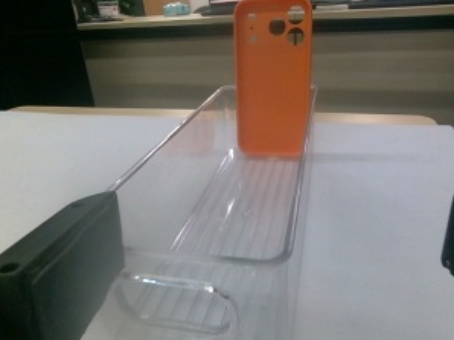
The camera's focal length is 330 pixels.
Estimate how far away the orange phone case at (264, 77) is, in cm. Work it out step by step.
Real size ~ 7.7 cm
Endpoints: (235, 77), (311, 77)
Size in pixels = 311 - 235 = 76 px
Distance = focal length * real size / size in pixels = 330 * 7.7 / 76 = 33.4 cm
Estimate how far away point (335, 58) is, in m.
1.454
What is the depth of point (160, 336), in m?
0.177
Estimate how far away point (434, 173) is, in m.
0.315
